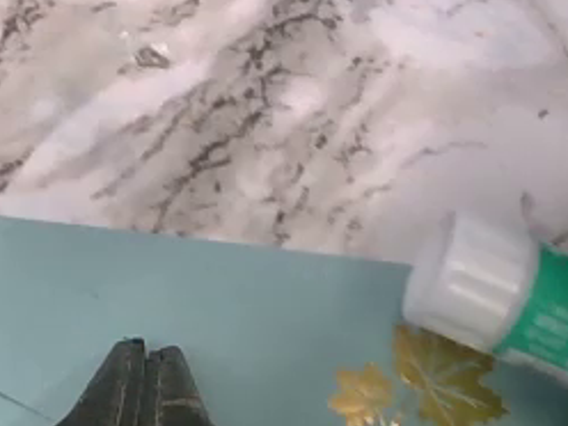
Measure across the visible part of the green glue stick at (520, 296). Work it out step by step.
Actual size ≈ 1.7 cm
Opposite edges: (497, 355), (541, 246)
Size in pixels = √((541 − 497)² + (355 − 246)²) = 118 px
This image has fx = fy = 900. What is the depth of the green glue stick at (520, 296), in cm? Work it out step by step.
Distance = focal length × actual size / size in pixels = 900 × 1.7 / 118 = 13.0 cm
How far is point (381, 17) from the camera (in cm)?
19.3
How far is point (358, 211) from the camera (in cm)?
17.3
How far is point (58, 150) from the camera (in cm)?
17.1
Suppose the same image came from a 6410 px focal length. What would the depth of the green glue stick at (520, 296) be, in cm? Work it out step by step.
Distance = focal length × actual size / size in pixels = 6410 × 1.7 / 118 = 92.3 cm
